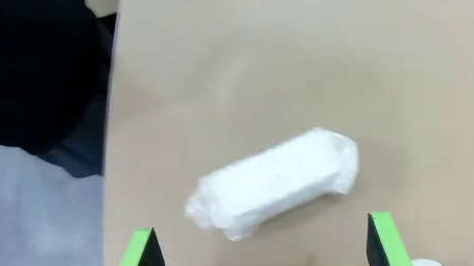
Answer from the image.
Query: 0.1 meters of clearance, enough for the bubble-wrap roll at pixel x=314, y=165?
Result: yes
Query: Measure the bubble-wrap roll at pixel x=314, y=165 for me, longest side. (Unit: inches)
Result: 7.0 inches
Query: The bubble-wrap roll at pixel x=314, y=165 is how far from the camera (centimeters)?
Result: 37.5 centimeters
